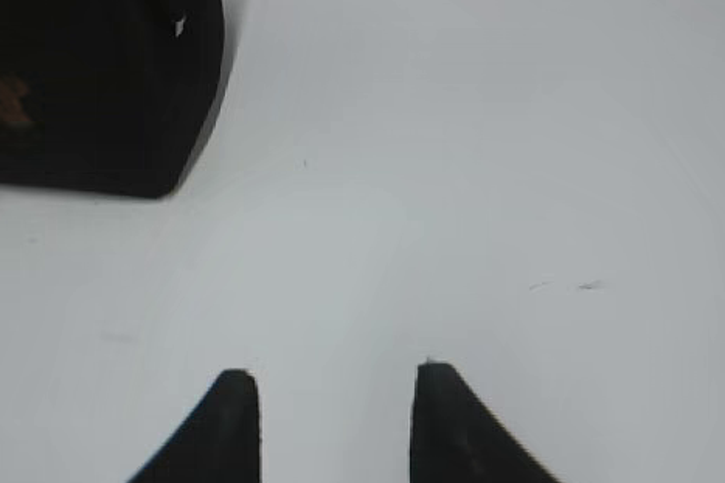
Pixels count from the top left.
1. How far apart sideways are the gripper tips and the point @ [81, 78], and in what direction?
Left by 4.8 inches
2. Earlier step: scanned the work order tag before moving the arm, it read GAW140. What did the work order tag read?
It read GAW140.
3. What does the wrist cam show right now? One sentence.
Two dark gripper fingers point over a mostly bare, pale scuffed surface, with a black object partly in view at the top left.
4. What is the projected distance from the fingertips to the point @ [81, 78] along the approach direction?
11.2 inches
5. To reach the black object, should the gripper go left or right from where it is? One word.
Left
